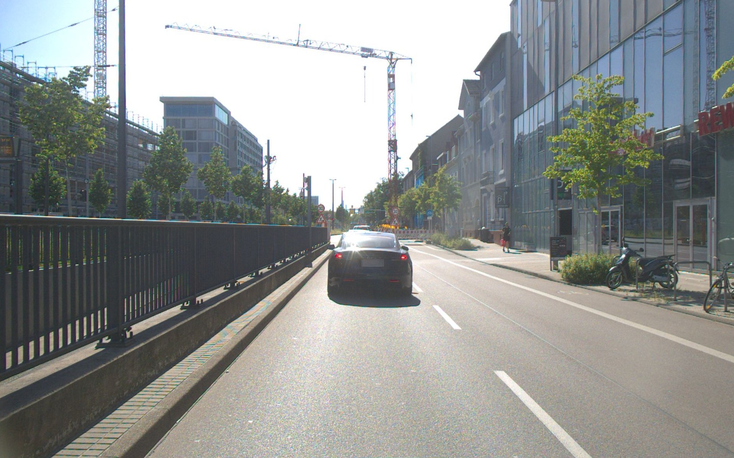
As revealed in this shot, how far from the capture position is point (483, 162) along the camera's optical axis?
5643 cm

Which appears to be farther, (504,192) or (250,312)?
(504,192)

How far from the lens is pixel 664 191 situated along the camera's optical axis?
76.3ft

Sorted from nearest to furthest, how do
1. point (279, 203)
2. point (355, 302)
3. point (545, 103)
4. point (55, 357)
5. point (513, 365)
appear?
point (55, 357), point (513, 365), point (355, 302), point (545, 103), point (279, 203)

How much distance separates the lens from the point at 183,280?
23.5 ft

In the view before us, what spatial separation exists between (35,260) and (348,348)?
468 centimetres

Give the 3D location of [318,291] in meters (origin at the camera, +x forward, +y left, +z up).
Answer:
(14.99, 1.16, -1.43)

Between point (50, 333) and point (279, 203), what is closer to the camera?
point (50, 333)

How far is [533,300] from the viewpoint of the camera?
14173mm

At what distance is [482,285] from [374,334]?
9.10 m

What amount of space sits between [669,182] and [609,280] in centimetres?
778

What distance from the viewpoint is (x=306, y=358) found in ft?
23.9

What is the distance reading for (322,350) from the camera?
7.82 metres

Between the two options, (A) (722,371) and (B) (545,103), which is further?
(B) (545,103)

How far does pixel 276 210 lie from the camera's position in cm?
6983

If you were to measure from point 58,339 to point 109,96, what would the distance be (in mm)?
17421

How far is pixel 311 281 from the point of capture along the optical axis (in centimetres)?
1774

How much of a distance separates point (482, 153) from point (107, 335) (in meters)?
53.6

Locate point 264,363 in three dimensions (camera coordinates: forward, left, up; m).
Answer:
(7.05, 1.15, -1.45)

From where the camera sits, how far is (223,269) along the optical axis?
935 cm

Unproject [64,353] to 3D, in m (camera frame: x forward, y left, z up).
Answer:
(4.18, 2.01, -0.79)

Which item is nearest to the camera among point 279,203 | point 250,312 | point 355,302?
point 250,312

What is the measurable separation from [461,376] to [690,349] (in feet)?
12.8
